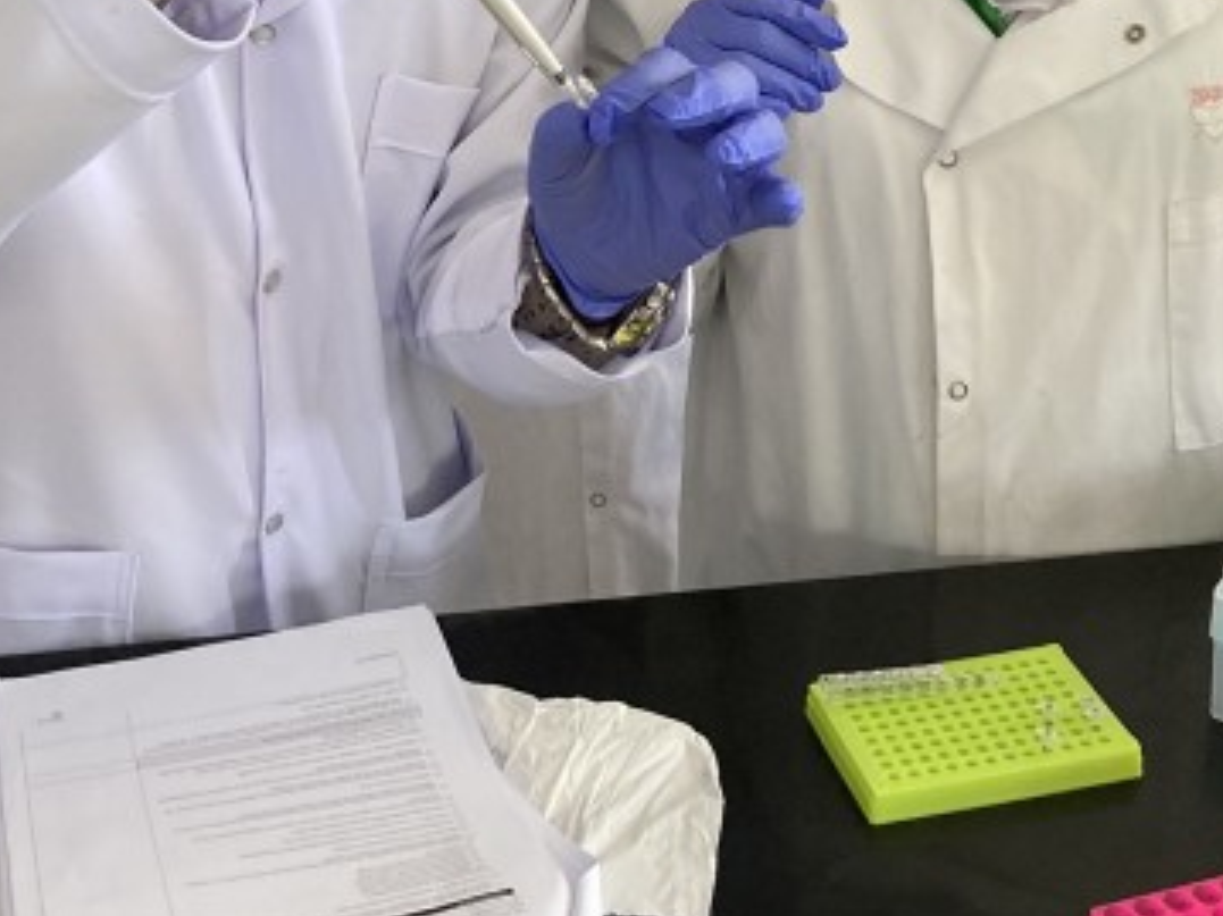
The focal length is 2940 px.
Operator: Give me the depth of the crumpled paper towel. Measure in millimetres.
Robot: 1051 mm
